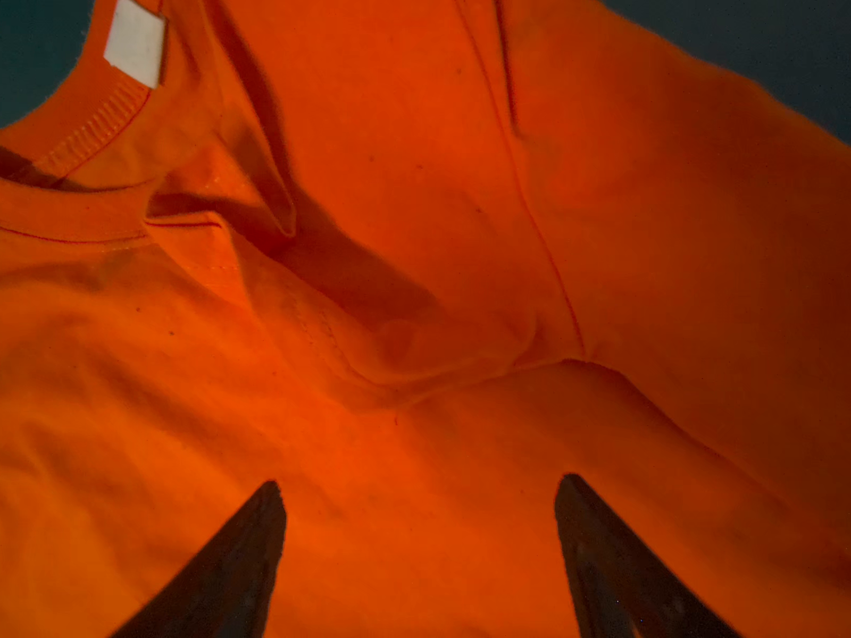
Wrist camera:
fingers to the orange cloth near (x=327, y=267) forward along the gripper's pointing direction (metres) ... 0.07
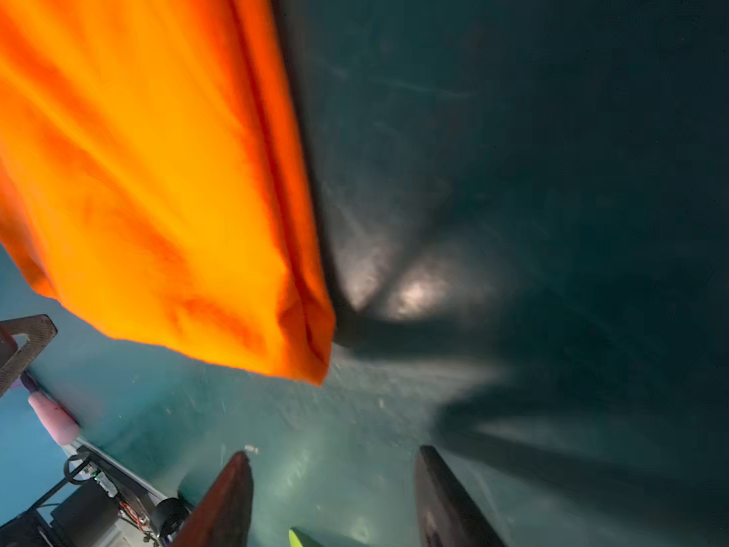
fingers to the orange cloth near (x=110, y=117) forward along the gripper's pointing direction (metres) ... 0.05
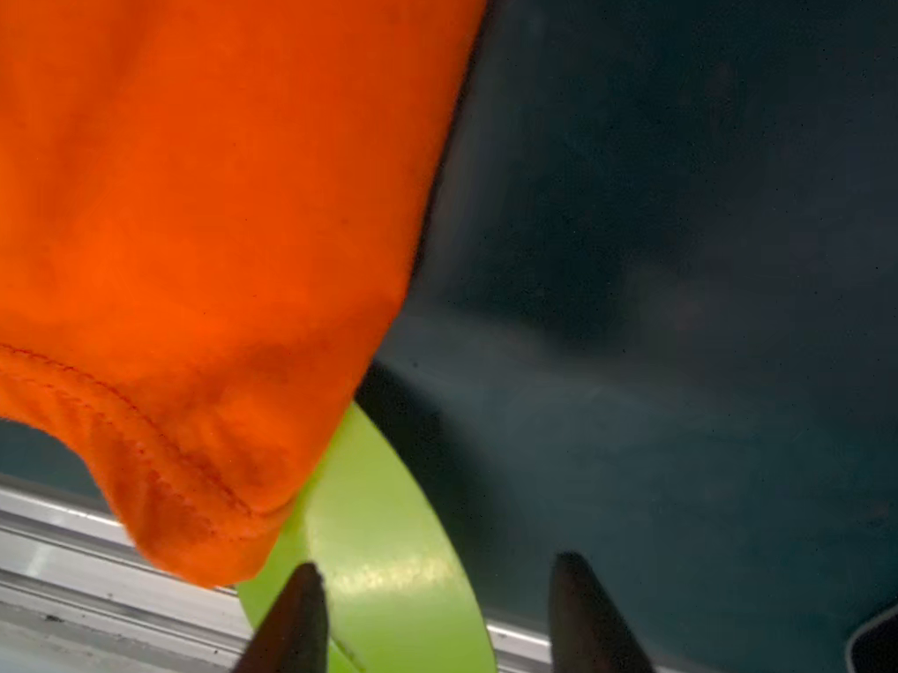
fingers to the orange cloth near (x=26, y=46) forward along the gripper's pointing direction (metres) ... 0.04
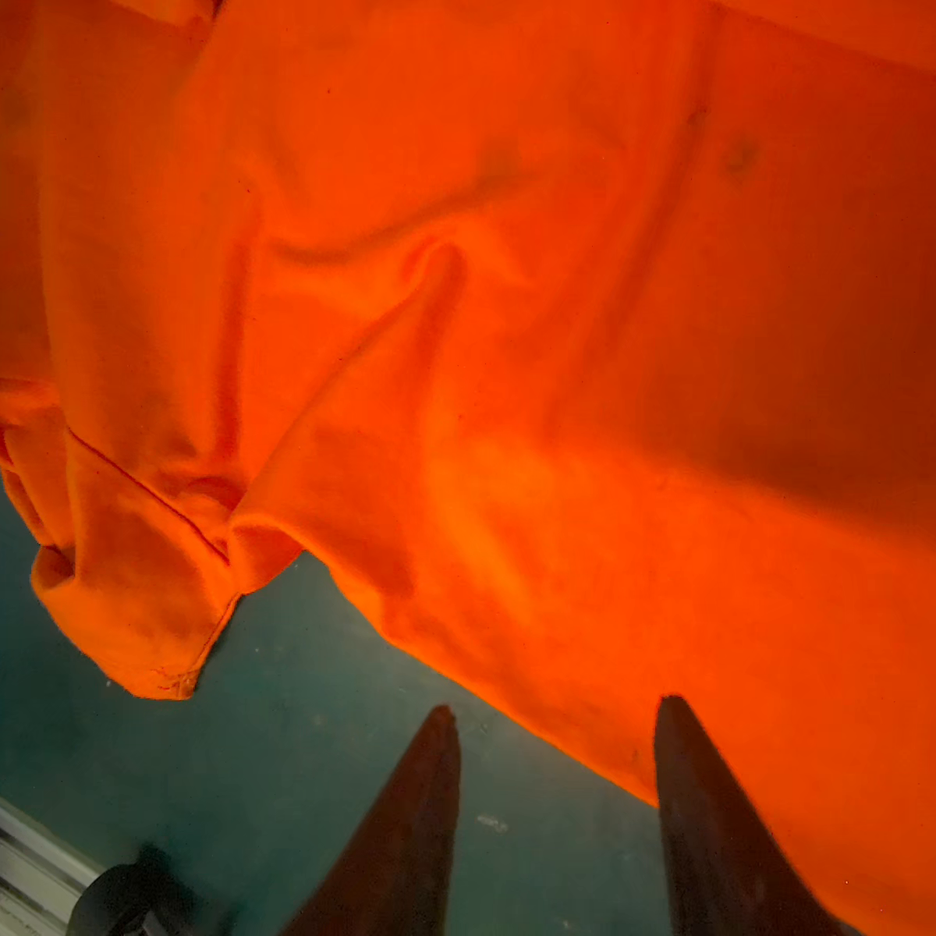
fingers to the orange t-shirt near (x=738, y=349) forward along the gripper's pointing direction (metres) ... 0.08
